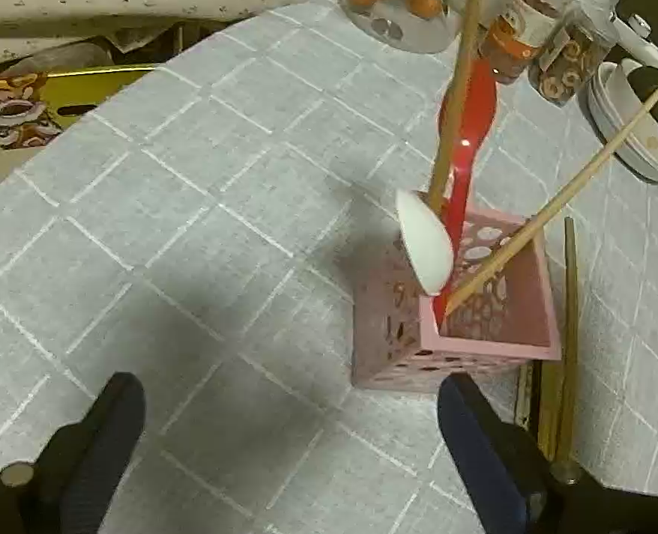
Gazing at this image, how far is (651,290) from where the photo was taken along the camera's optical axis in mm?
388

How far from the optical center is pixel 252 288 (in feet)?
0.894

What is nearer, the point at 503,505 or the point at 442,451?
the point at 503,505

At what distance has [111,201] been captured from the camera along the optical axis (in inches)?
10.57

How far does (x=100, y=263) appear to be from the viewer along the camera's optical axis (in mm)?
250

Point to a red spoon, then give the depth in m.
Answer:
(471, 142), 0.187 m

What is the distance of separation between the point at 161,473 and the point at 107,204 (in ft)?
0.549

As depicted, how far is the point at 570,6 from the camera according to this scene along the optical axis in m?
0.397

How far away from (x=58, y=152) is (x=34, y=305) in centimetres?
11.3

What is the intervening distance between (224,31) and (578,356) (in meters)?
0.410

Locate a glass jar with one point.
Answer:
(404, 4)

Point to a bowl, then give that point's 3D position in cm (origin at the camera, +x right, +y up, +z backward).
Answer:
(645, 137), at (36.5, 14.4, -41.9)

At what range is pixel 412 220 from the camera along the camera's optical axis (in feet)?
0.525

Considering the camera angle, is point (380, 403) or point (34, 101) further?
point (34, 101)

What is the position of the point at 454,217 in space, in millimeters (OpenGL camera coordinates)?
(57, 22, -201)

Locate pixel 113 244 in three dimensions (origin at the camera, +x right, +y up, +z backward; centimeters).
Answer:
(-13.0, 1.4, -25.7)

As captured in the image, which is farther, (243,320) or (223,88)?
(223,88)

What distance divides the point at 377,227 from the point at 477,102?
14.8 centimetres

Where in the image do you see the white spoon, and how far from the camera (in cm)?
(426, 243), 16.0 cm

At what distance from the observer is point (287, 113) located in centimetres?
34.0

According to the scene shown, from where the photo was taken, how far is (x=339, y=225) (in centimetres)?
30.9
